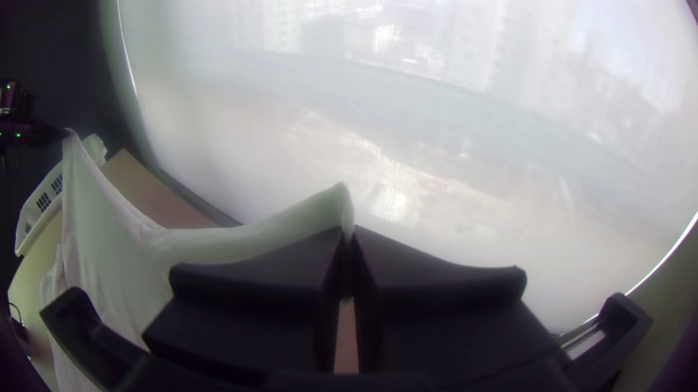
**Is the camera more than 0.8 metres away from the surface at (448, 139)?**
No

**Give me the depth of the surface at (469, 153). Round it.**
Around 0.35 metres

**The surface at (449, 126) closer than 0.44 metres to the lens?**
Yes

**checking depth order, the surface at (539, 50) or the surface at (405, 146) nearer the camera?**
The surface at (539, 50)

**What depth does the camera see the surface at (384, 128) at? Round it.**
Around 0.40 metres

